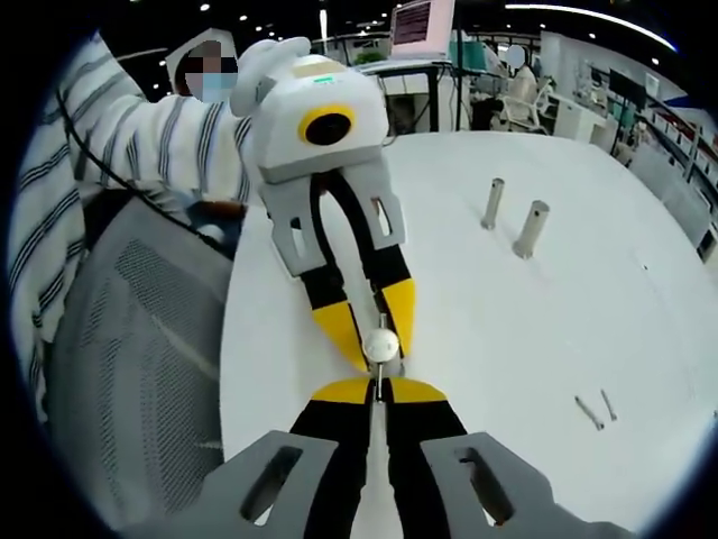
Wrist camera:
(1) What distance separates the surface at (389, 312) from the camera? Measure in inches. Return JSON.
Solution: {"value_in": 6}
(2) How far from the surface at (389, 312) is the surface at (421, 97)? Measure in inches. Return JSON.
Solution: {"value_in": 90}
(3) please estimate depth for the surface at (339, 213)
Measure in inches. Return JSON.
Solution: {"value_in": 12}
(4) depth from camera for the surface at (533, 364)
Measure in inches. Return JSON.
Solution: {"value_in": 6}
